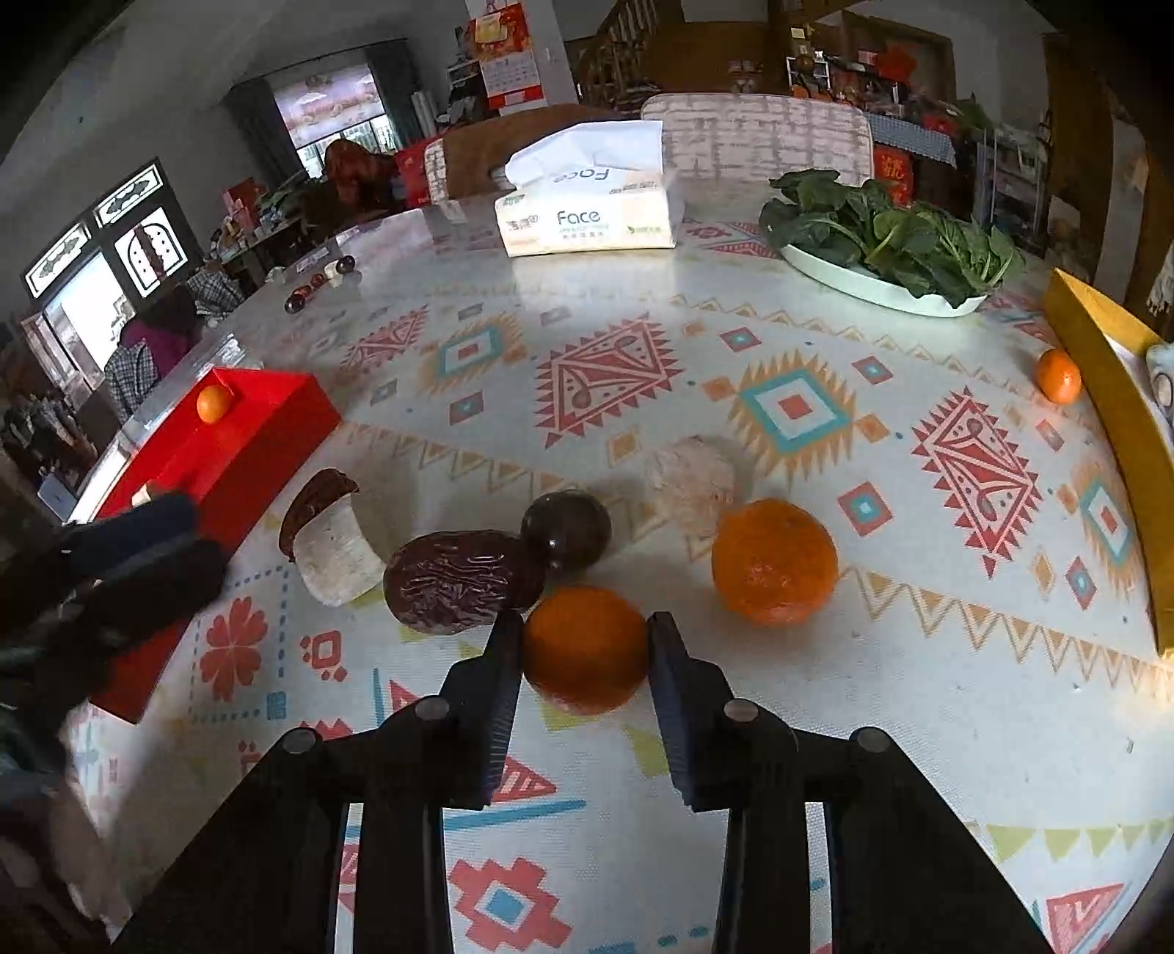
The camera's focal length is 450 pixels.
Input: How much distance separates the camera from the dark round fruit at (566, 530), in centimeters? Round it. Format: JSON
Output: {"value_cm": 14}
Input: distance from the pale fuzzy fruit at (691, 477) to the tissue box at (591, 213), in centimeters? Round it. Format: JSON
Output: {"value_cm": 26}
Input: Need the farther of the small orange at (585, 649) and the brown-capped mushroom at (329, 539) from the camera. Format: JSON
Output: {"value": "brown-capped mushroom"}
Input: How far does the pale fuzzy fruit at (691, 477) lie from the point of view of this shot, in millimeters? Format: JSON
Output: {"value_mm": 141}
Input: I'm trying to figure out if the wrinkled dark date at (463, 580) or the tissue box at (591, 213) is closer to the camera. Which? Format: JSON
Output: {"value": "wrinkled dark date"}
